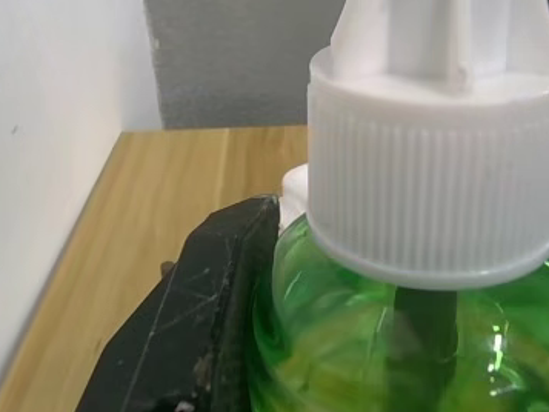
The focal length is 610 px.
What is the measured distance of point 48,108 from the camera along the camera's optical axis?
1.372ft

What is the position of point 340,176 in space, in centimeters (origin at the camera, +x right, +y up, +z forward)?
(0.7, 0.3, 6.1)

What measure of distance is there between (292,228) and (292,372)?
18 mm

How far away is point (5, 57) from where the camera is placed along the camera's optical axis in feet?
1.184

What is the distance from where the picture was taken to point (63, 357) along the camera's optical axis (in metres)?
0.347

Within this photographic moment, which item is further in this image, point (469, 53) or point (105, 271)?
point (105, 271)

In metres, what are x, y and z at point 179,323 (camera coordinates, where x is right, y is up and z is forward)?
(-0.010, -0.012, 0.066)

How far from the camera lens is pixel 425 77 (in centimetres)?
5.6

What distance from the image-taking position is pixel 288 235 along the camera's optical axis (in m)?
0.075

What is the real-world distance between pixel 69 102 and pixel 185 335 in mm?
425

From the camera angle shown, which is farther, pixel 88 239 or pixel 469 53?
pixel 88 239

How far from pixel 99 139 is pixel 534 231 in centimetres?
49.7

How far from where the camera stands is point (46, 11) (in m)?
0.417

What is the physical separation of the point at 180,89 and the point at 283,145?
23.2 centimetres

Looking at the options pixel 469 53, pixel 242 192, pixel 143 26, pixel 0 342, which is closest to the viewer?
pixel 469 53

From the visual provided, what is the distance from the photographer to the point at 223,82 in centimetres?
73.1

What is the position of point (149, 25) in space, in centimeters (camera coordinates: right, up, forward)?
(-13.7, 20.0, 68.3)

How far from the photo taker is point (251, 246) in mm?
76

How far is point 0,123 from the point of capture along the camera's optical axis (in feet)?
1.161

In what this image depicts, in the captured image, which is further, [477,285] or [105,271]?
[105,271]

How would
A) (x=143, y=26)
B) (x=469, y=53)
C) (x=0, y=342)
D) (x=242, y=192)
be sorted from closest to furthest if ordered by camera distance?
(x=469, y=53), (x=0, y=342), (x=242, y=192), (x=143, y=26)

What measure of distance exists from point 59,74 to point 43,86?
2.8 centimetres

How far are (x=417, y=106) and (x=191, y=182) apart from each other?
0.456 m
